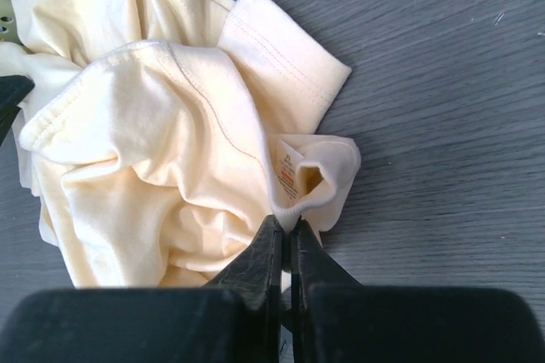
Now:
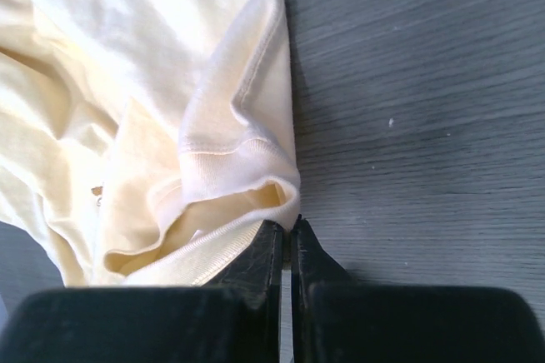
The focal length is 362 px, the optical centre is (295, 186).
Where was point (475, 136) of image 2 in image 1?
[413, 164]
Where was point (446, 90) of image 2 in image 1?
[386, 121]
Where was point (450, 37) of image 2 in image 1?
[388, 75]
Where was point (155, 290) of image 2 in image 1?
on the gripper
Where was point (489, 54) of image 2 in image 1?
[421, 89]
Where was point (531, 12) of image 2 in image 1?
[453, 53]
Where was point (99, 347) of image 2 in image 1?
on the gripper
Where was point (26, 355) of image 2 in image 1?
on the gripper
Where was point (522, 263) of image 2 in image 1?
hidden
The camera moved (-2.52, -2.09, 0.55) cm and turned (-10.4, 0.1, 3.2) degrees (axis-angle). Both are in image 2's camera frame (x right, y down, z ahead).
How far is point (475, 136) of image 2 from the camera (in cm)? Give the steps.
Match in image 1: (413, 164)
Lens distortion: small
Corrected for the turn = (413, 164) rotated by (10.4, -0.1, -3.2) degrees = (412, 90)
Shift in x = 412 - 475 = -63 px
Pixels from centre = 412 - 295 = 117 px
Depth = (focal length · move right - pixels from centre · move ahead) / shift = (362 · (-2.52) - 117 · 0.55) / (-63) = (-912.24 - 64.35) / (-63) = -976.59 / (-63) = 15.5 cm
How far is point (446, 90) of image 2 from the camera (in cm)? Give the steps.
Match in image 1: (386, 121)
Lens distortion: small
Corrected for the turn = (386, 121) rotated by (10.4, -0.1, -3.2) degrees = (384, 45)
Shift in x = 384 - 446 = -62 px
Pixels from centre = 384 - 295 = 89 px
Depth = (focal length · move right - pixels from centre · move ahead) / shift = (362 · (-2.52) - 89 · 0.55) / (-62) = (-912.24 - 48.95) / (-62) = -961.19 / (-62) = 15.5 cm
